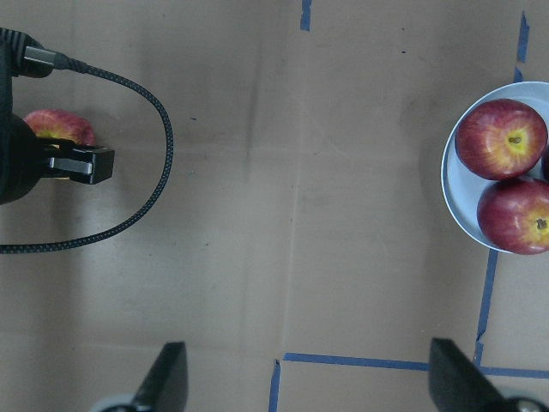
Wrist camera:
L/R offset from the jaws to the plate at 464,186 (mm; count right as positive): 191
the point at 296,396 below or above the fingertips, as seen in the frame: below
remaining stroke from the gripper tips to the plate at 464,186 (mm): 283
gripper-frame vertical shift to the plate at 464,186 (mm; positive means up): 51
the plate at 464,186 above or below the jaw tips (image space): above
